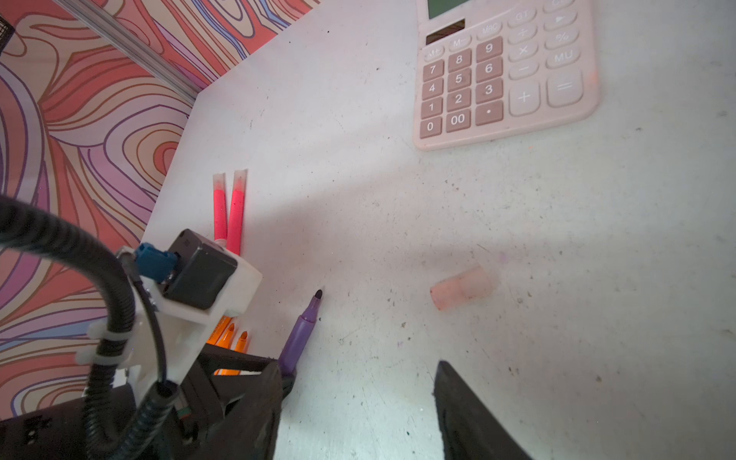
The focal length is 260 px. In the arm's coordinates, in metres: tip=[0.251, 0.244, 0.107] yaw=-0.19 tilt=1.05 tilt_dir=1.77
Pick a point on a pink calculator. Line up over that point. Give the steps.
Pink calculator: at (506, 76)
Going straight down, the gripper lands at: (432, 370)
Offset right in the picture ≈ 0.088 m
Offset up in the picture ≈ 0.178 m
Picture right, in the arm's axes = (cos(yaw), sin(yaw)) = (cos(-0.19), sin(-0.19)) = (0.982, -0.189)
Picture up, in the arm's axes = (-sin(yaw), cos(yaw)) = (0.189, 0.982)
Move = offset right × picture right + offset up × picture up = 0.088 × (0.982, -0.189) + 0.178 × (0.189, 0.982) = (0.120, 0.158) m
New position = tip + move = (0.251, 0.244) + (0.120, 0.158) = (0.371, 0.402) m
Distance to move = √(0.120² + 0.158²) = 0.198 m
Already lined up (within 0.02 m)? 0.198 ≥ 0.02, so no
